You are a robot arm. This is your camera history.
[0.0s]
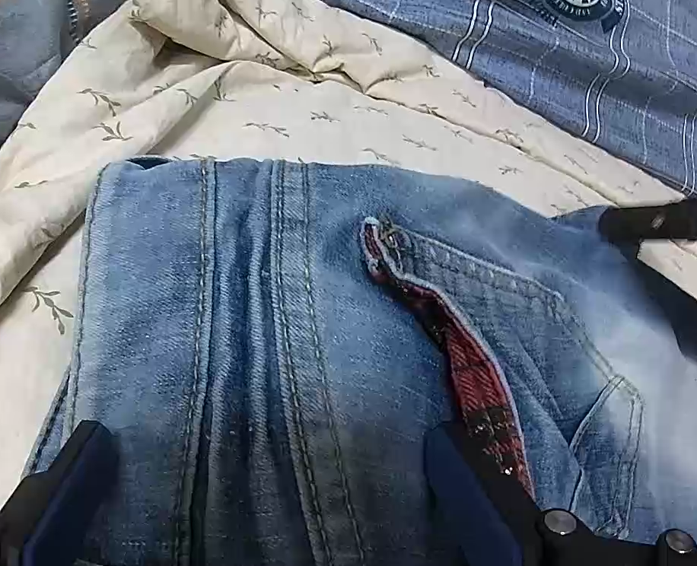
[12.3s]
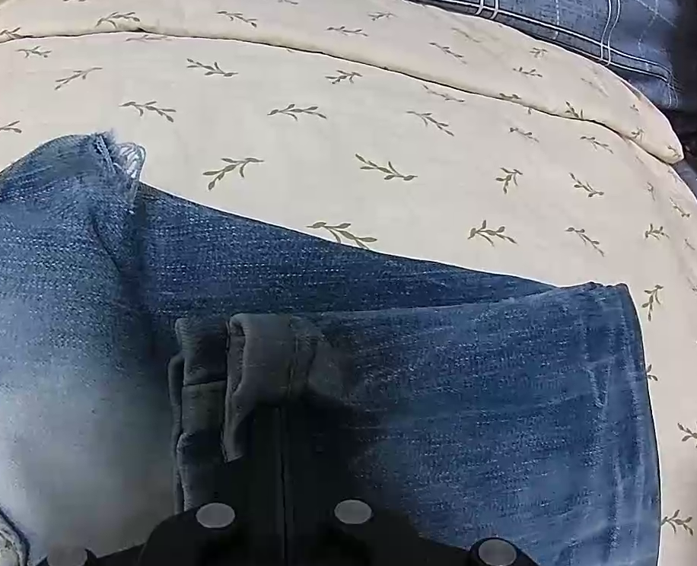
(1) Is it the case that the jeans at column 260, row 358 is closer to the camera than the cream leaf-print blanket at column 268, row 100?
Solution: Yes.
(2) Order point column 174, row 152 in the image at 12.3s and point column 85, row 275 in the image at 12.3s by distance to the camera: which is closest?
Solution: Point column 85, row 275 in the image at 12.3s.
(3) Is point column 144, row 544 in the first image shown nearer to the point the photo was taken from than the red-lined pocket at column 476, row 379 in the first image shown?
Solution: Yes.
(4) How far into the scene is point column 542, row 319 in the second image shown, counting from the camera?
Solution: 14.2 centimeters.
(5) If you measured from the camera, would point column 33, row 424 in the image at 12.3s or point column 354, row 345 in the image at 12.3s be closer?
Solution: Point column 33, row 424 in the image at 12.3s.
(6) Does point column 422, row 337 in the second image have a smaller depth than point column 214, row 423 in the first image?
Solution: No.
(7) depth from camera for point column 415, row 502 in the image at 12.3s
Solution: 11.8 centimeters.
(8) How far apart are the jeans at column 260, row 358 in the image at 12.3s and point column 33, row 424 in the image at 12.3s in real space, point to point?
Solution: 6.0 centimeters.
